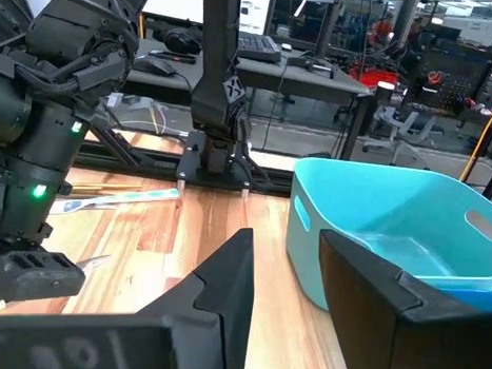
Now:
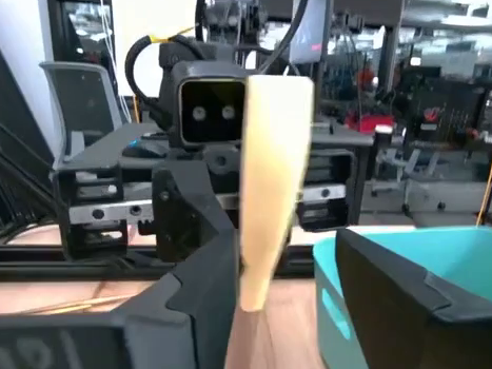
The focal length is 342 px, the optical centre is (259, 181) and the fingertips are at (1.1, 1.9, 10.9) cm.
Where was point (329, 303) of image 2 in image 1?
[300, 208]
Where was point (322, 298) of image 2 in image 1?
[295, 205]
